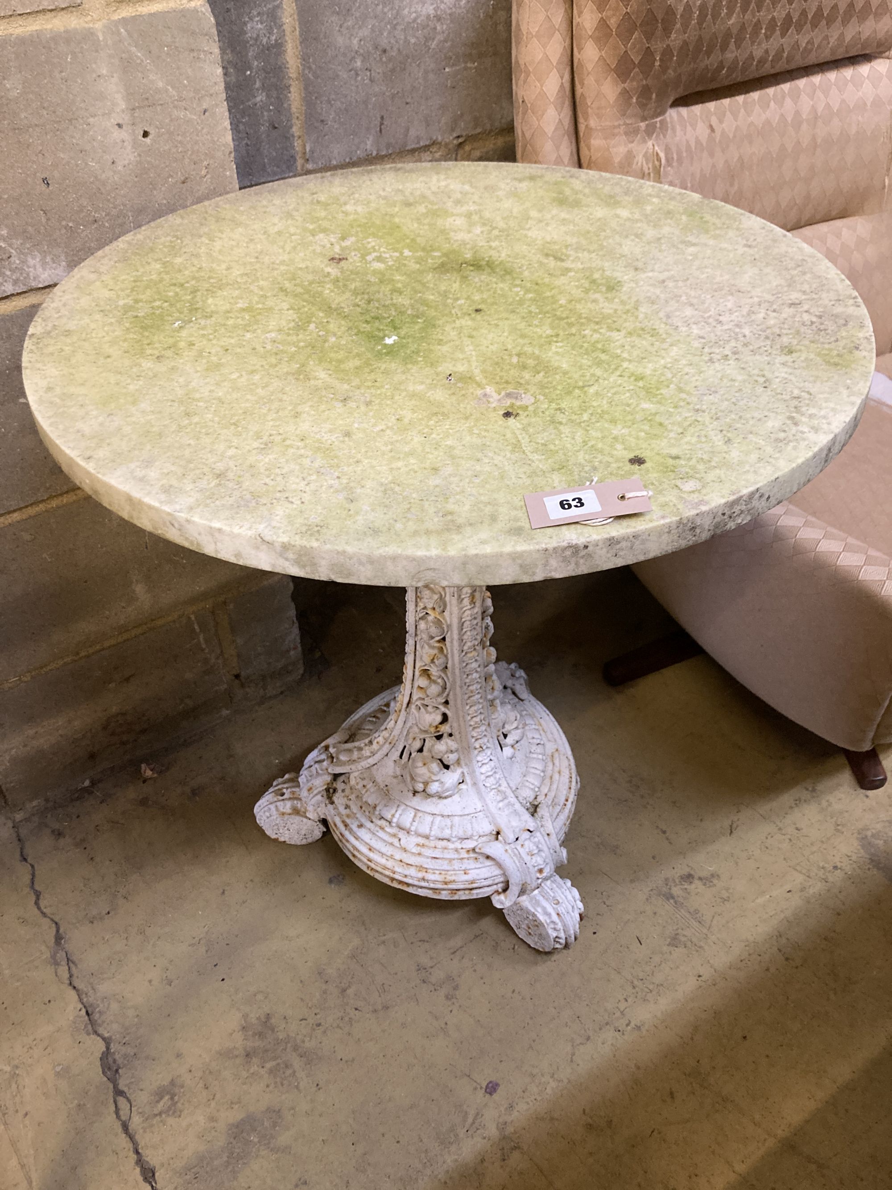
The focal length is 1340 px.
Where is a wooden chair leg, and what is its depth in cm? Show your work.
Pixel: (651, 657)
Opposite edges: (604, 676), (695, 640)
Apparent size = √((695 - 604)² + (676 - 640)²) = 98 px
Actual size ≈ 12.9 cm
Distance from the camera = focal length × actual size / apparent size = 1340 × 12.9 / 98 = 176.4 cm
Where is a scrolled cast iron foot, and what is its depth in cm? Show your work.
Pixel: (293, 808)
Opposite edges: (281, 841), (316, 750)
Apparent size = √((316 - 281)² + (841 - 750)²) = 97 px
Actual size ≈ 11.5 cm
Distance from the camera = focal length × actual size / apparent size = 1340 × 11.5 / 97 = 158.9 cm
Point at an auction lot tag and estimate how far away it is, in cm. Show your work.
Pixel: (587, 502)
Opposite edges: (527, 511), (650, 494)
Apparent size = √((650 - 527)² + (511 - 494)²) = 124 px
Actual size ≈ 9.5 cm
Distance from the camera = focal length × actual size / apparent size = 1340 × 9.5 / 124 = 102.7 cm
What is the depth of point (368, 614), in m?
1.90
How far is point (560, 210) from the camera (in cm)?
137.8
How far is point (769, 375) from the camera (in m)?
1.14
